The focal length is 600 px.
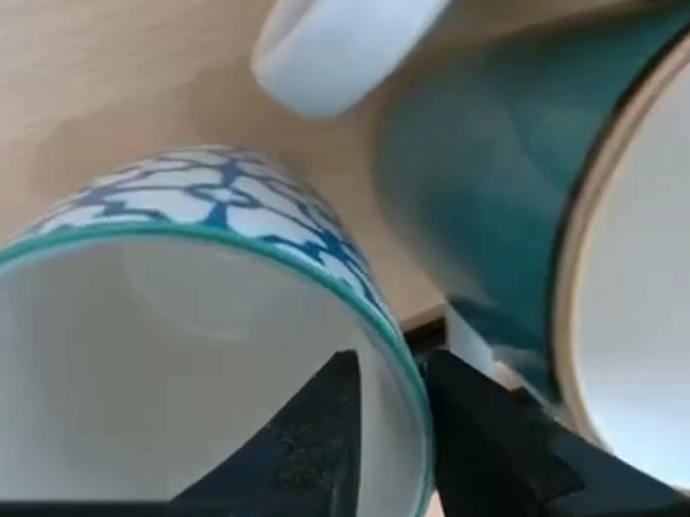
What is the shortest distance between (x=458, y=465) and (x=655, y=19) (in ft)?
0.254

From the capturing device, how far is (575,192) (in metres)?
0.092

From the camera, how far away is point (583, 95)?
3.92 inches

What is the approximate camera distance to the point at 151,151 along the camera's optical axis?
0.182 meters

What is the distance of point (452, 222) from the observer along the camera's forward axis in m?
0.133

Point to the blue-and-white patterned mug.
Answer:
[153, 369]

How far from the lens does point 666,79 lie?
0.292ft

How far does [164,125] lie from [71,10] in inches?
1.52

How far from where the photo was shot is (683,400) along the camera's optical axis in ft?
0.354

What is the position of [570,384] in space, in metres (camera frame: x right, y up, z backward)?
(0.037, -0.021, -0.099)

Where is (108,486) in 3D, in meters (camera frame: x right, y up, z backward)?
(-0.052, -0.050, -0.131)

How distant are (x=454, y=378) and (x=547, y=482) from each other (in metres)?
0.032

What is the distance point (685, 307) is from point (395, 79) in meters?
0.122

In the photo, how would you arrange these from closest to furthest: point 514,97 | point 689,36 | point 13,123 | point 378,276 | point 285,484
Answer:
point 285,484 < point 689,36 < point 514,97 < point 13,123 < point 378,276

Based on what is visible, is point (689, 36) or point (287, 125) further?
point (287, 125)

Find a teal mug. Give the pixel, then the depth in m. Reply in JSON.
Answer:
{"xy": [644, 211], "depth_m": 0.095}

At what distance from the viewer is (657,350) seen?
105mm

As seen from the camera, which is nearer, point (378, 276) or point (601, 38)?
point (601, 38)

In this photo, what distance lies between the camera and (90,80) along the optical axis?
173 mm
